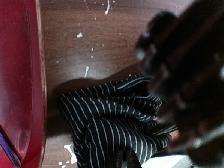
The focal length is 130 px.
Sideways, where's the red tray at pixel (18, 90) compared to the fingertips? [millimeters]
Roughly 75 millimeters left.

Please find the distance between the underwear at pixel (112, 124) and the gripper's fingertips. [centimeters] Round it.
Something like 3 centimeters.

